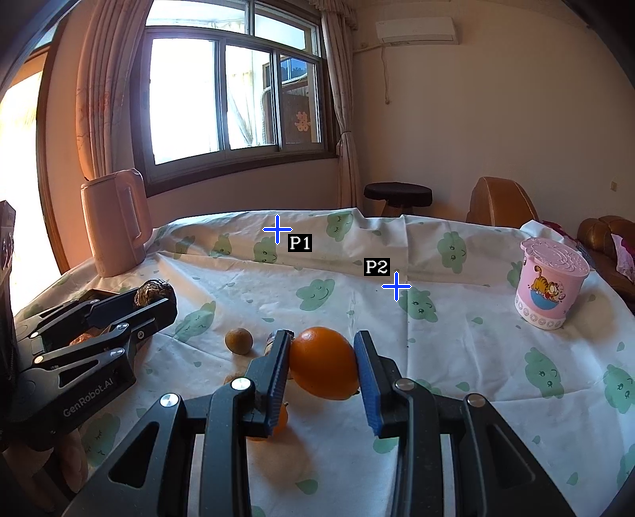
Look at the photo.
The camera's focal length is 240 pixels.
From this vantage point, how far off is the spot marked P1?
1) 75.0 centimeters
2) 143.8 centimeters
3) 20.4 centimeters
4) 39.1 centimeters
4)

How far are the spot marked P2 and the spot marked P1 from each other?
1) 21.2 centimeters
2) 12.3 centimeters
1)

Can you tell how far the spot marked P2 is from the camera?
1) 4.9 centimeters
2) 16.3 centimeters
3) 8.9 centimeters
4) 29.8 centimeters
4)

